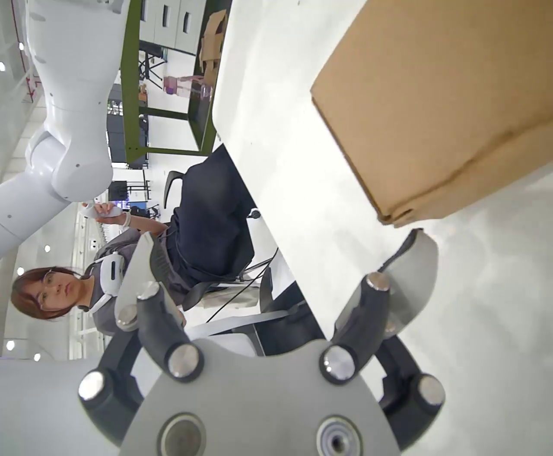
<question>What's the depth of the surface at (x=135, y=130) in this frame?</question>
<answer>I'd say 76.4 cm.</answer>
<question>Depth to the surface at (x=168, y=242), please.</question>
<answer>81.6 cm from the camera.</answer>
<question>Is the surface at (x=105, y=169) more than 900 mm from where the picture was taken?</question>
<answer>no</answer>
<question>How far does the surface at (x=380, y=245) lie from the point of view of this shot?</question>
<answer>About 16.8 cm.</answer>
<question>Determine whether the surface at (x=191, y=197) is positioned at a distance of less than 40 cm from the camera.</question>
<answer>no</answer>
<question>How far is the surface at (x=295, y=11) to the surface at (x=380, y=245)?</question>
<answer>I'd say 26.3 cm.</answer>
